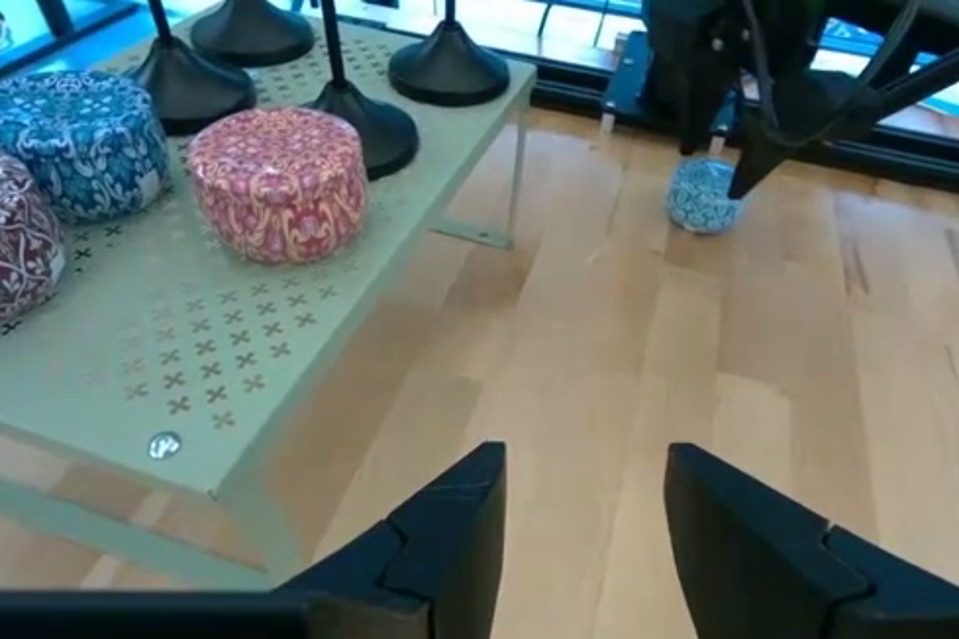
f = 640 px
Tell me how wide the red patterned round tin at 277,173 is.
Answer: Roughly 0.059 metres.
how far away is the red patterned round tin at 277,173 from the camera in this shot
Answer: About 0.219 metres from the camera.
